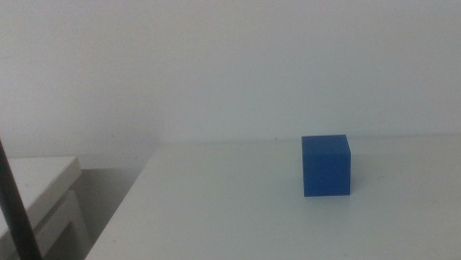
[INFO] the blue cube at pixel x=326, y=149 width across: 4.9 centimeters
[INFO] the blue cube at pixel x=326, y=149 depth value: 49.1 centimeters
